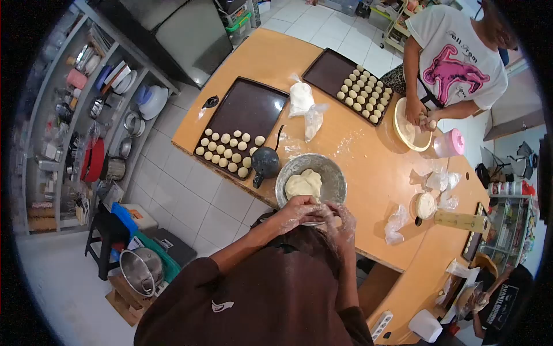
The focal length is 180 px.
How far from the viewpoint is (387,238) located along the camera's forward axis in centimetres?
58.6

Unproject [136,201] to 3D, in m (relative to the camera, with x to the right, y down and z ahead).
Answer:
(-1.503, 0.224, 1.387)

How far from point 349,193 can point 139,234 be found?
141.1 centimetres

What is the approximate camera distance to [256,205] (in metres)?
1.371

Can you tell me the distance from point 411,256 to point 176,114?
2.001 meters

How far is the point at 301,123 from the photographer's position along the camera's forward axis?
25.22 inches

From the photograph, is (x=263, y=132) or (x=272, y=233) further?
(x=263, y=132)

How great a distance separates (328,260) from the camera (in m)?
0.415

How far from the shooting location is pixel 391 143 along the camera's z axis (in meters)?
0.618

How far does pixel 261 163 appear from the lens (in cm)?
50.7

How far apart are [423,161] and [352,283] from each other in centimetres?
63.0

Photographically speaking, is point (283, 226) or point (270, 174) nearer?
point (283, 226)

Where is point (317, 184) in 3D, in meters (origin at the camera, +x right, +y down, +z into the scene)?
(0.119, 0.014, 0.569)

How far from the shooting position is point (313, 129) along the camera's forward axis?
0.582 metres

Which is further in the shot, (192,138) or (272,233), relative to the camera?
(192,138)

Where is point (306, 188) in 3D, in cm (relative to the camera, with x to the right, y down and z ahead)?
(8.1, 2.9, 56.2)

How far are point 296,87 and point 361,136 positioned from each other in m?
0.309

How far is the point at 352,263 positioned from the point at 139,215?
165.3cm

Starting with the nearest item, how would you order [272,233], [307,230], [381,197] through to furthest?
1. [272,233]
2. [307,230]
3. [381,197]

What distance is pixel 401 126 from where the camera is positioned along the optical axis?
626 millimetres

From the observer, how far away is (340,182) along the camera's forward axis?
1.823ft

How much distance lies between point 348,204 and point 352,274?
29.6 centimetres

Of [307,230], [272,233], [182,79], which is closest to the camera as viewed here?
[272,233]
